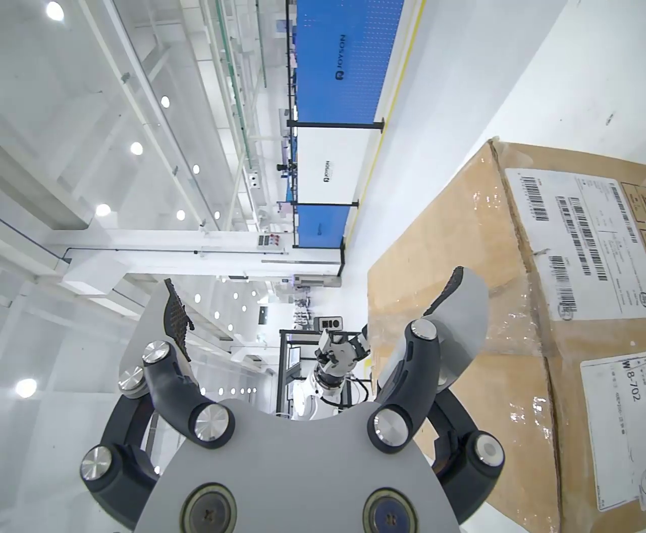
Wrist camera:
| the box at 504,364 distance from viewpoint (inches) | 6 |
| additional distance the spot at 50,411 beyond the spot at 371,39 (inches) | 37 |
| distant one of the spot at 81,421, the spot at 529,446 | spot at 81,421 |
